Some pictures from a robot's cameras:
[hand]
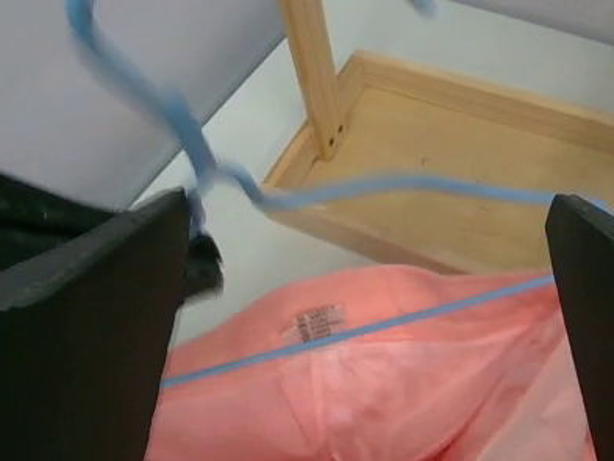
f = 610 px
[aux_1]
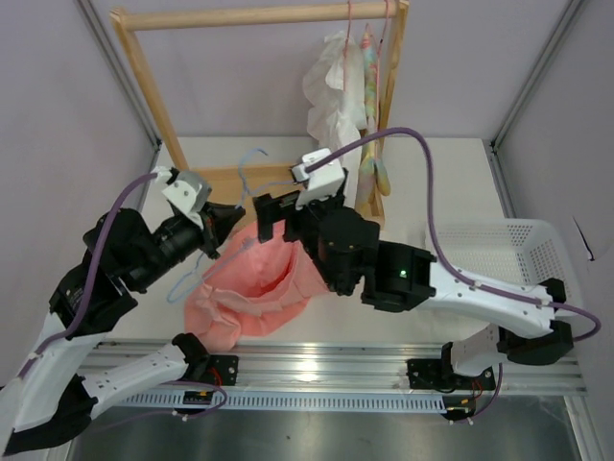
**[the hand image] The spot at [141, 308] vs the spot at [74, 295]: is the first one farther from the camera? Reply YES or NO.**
YES

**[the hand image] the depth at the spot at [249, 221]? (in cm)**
approx. 71.9 centimetres

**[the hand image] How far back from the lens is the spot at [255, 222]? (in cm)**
approx. 71.5 centimetres

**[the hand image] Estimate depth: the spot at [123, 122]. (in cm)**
approx. 73.0 centimetres

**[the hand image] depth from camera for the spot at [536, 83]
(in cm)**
approx. 72.8 centimetres

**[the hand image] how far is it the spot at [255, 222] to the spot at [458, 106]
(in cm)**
approx. 28.0 centimetres

